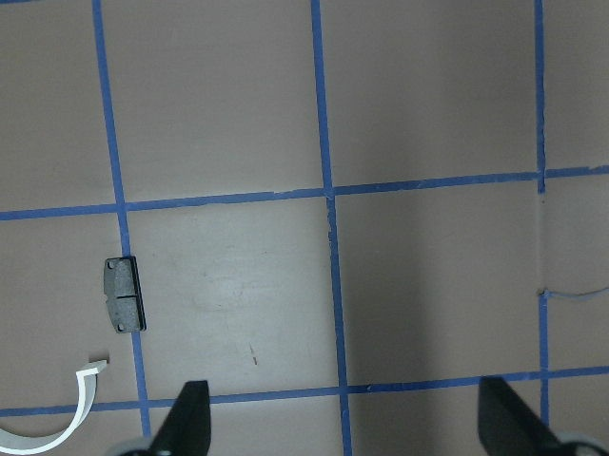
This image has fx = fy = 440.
Query: Tell me how far into the scene the spot at pixel (503, 435) sits, measured from the camera. I need it in cm.
Result: 12.6 centimeters.
Query: Tell me how far into the scene the spot at pixel (371, 435) sits, measured from the camera. I need it in cm.
Result: 53.7 centimeters.
Query: Tell me how far into the scene the spot at pixel (278, 367) sits, measured from the camera. I need it in cm.
Result: 52.8 centimeters.
Query: Tell me how far into the scene the spot at pixel (539, 370) sits, measured from the camera. I need it in cm.
Result: 52.9 centimeters.
Query: Tell me how far into the scene the spot at pixel (79, 188) sits, measured from the camera. I need it in cm.
Result: 50.5 centimeters.
Query: Tell me how far into the scene the spot at pixel (548, 121) sits, measured from the camera. I need it in cm.
Result: 49.7 centimeters.
Query: the camera and the spot at pixel (125, 133) more than 30 centimeters apart?
Result: Yes.
